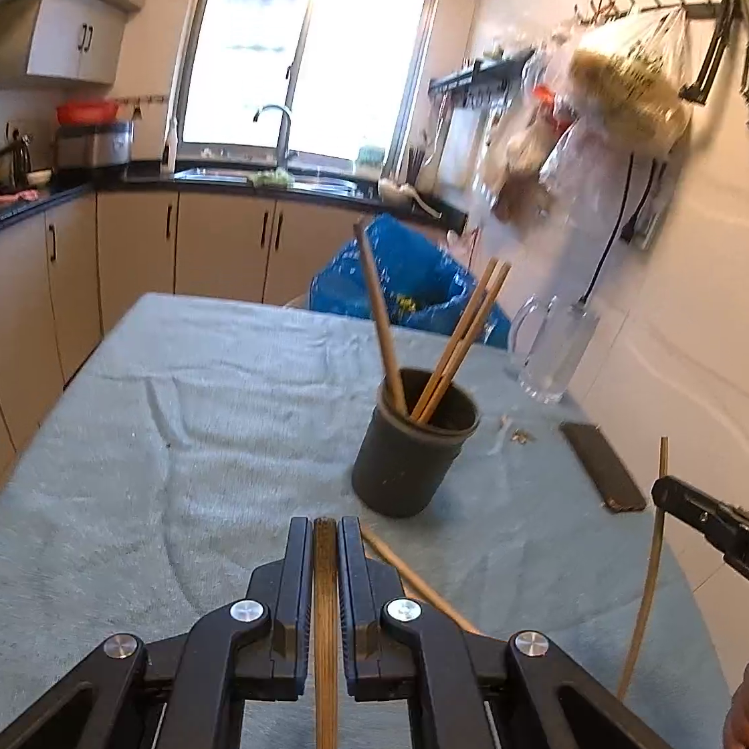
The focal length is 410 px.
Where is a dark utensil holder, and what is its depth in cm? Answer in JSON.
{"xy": [403, 461], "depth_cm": 30.2}
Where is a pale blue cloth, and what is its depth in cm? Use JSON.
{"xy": [210, 422], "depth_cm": 38.6}
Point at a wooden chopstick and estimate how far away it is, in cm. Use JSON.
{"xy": [378, 301], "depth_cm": 27.9}
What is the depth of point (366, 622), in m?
0.076
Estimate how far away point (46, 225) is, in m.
0.982
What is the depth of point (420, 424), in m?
0.279
